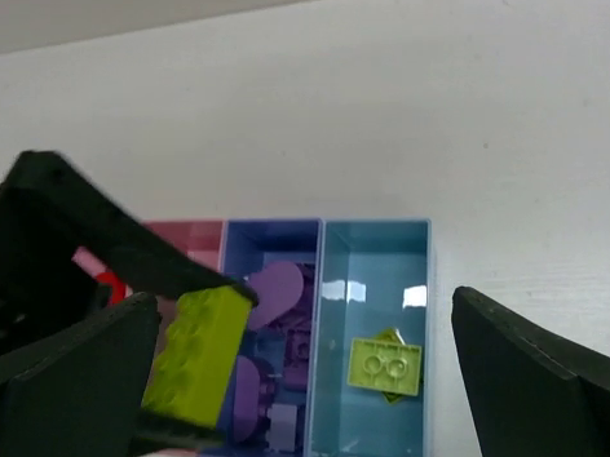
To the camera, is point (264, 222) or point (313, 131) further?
point (313, 131)

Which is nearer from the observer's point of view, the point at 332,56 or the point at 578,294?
the point at 578,294

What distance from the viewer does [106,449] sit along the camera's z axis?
0.115m

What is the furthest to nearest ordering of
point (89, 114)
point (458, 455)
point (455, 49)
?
point (89, 114), point (455, 49), point (458, 455)

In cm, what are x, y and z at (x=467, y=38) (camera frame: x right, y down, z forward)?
(14.1, -16.6, 43.9)

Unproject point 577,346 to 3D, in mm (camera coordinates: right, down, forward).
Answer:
(52, 22, 94)

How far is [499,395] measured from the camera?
0.355 feet

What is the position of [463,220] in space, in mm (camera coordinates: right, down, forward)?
(125, -7, 398)

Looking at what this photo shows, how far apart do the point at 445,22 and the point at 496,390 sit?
1.356 feet

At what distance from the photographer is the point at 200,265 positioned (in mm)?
251

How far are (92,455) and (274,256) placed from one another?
328mm

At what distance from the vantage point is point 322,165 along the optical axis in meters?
0.449

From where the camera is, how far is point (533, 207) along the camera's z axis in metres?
0.384

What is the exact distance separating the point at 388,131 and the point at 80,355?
1.218 feet

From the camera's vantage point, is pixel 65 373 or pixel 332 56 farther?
pixel 332 56

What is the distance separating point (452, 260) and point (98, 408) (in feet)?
1.061

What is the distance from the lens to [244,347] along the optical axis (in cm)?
39.8

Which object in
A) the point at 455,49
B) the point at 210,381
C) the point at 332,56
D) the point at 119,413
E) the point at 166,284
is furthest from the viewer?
the point at 332,56

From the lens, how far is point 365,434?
374 mm

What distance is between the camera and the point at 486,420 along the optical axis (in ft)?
0.383

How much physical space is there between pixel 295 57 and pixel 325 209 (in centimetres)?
15.8

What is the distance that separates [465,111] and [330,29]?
0.515ft

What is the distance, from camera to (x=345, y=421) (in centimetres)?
38.0
